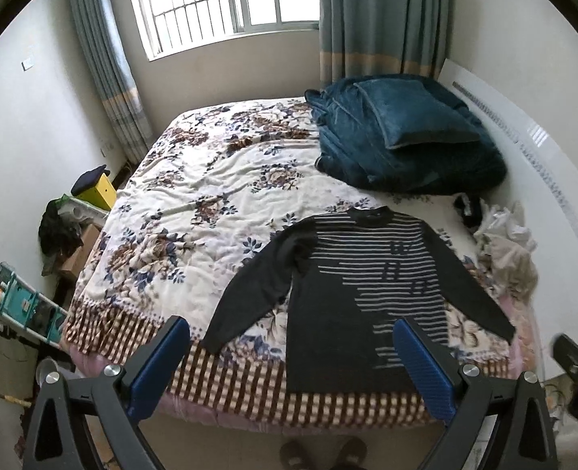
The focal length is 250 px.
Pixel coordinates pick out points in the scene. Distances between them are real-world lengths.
range the point at [345, 276] to the point at [127, 201] - 41.0 inches
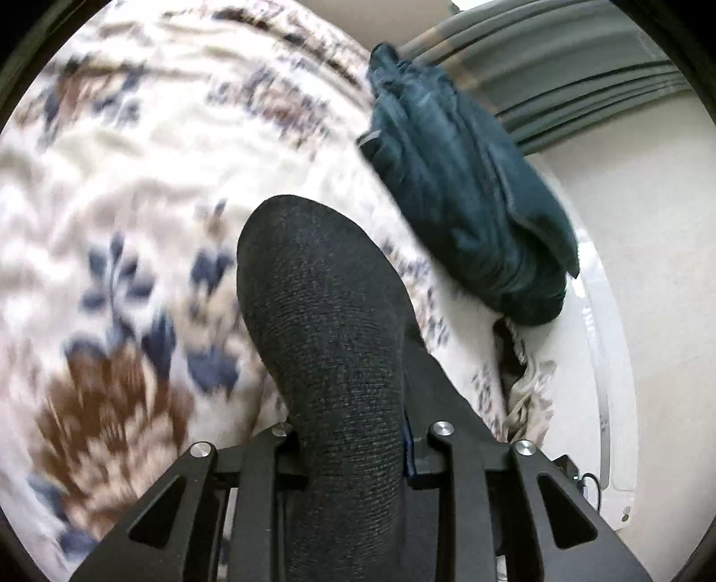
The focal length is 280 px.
range the point at [294, 169] to the point at [324, 335] - 12.4 inches
